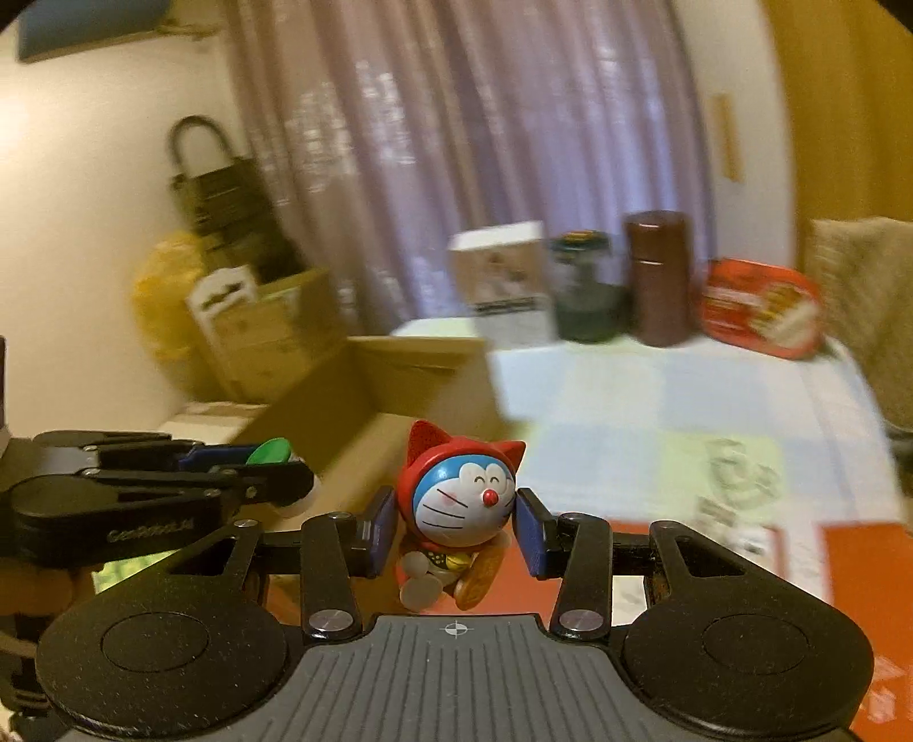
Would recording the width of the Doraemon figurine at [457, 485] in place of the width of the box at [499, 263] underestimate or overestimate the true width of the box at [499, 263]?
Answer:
underestimate
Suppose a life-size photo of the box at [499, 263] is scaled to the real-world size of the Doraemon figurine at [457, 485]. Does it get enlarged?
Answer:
no
